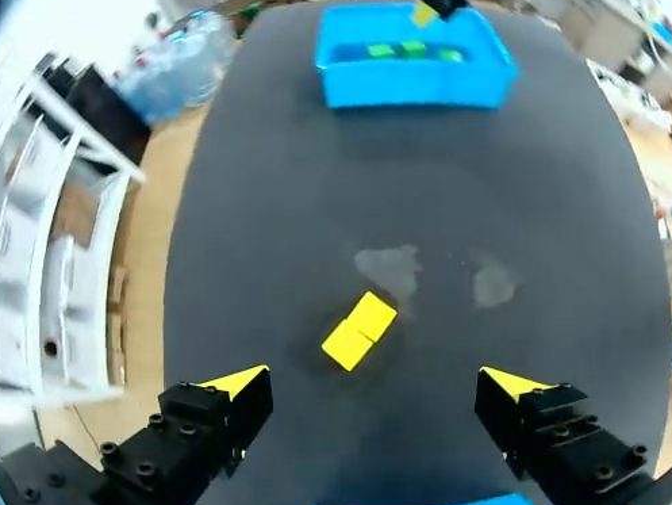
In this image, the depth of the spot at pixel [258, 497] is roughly 21 centimetres.
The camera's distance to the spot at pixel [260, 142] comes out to 33 centimetres.
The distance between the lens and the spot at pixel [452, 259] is 25 centimetres.
